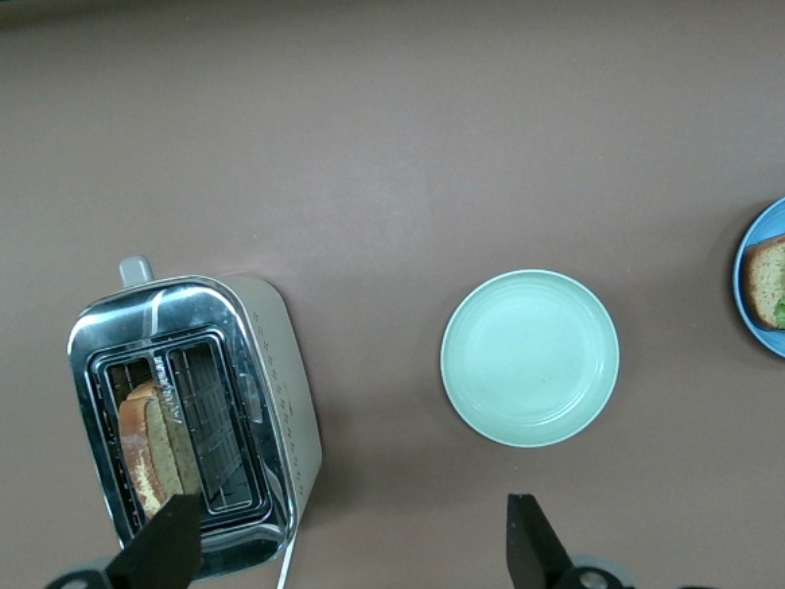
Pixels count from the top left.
Should a planner that only sees the right half of the picture be able to grasp the toaster?
no

With 12 o'clock as straight ahead, which is closer to the direction of the toaster for a viewer in front of the camera looking back at it: 9 o'clock or 3 o'clock?
3 o'clock

